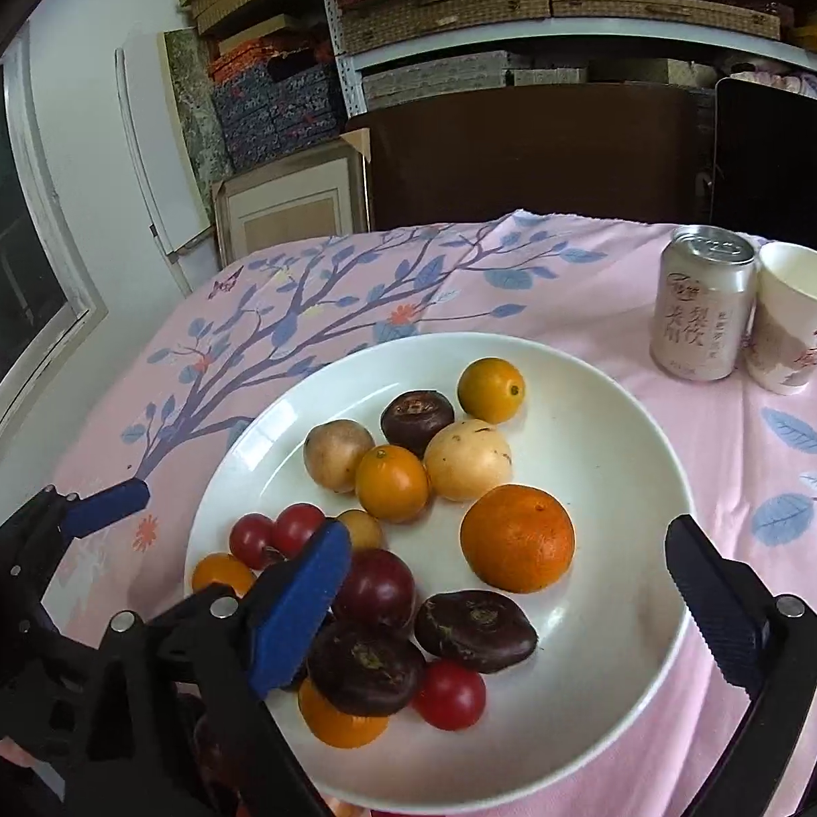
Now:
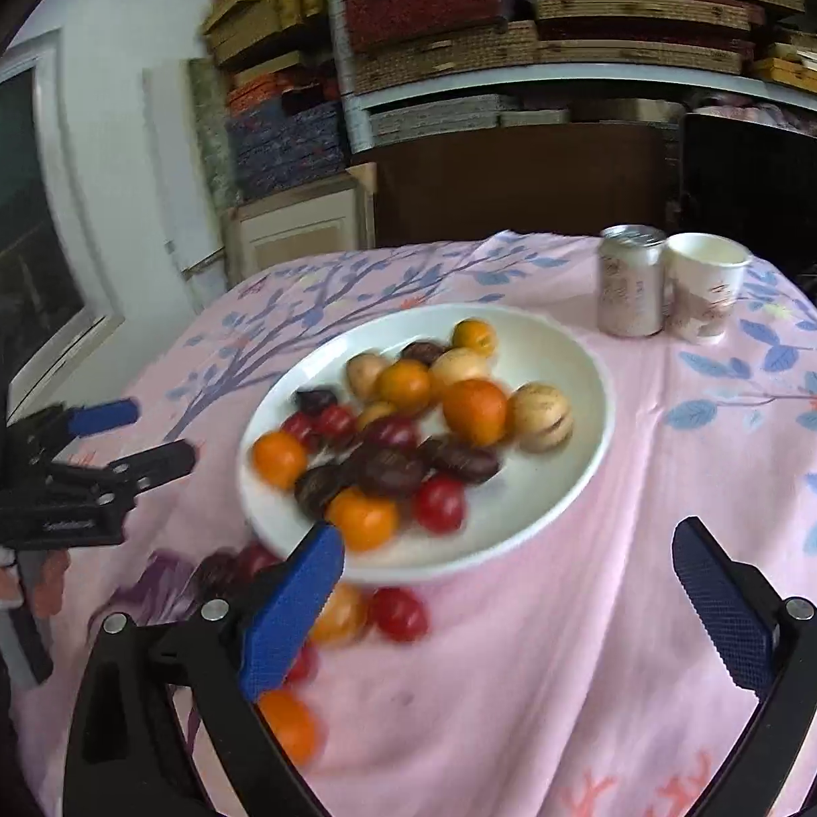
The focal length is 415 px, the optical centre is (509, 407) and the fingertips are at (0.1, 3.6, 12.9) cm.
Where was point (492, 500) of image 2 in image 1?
[523, 674]
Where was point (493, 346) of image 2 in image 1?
[518, 399]
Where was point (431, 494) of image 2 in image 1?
[436, 684]
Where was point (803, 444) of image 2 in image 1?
out of view
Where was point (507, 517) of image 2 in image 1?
[542, 698]
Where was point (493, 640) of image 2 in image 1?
out of view
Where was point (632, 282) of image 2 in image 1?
[713, 313]
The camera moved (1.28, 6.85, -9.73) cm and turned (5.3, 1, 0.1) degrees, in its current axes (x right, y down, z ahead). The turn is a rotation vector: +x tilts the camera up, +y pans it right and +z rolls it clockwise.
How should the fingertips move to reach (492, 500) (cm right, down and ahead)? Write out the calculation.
In image 1: (523, 674)
Lens distortion: too large to triangulate
Depth ≈ 23.5 cm
Right of the camera = (x - centre x) × depth / focal length = (492 - 509) × 23.5 / 415 = -1.0 cm
Down from the camera = (y - centre y) × depth / focal length = (500 - 407) × 23.5 / 415 = 5.3 cm
Offset = (right, down, depth) - fingertips = (-1.0, 5.3, 23.5) - (0.1, 3.6, 12.9) = (-1.1, 1.7, 10.6) cm
Between the fingers? no
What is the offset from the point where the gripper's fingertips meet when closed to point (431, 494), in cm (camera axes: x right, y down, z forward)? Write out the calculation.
In image 1: (436, 684)
Lens distortion: too large to triangulate
Depth ≈ 20.8 cm
Right of the camera ≈ -4.0 cm
Down from the camera ≈ 4.5 cm
Offset = (right, down, depth) - fingertips = (-4.0, 4.5, 20.8) - (0.1, 3.6, 12.9) = (-4.1, 0.9, 7.9) cm
Between the fingers? no
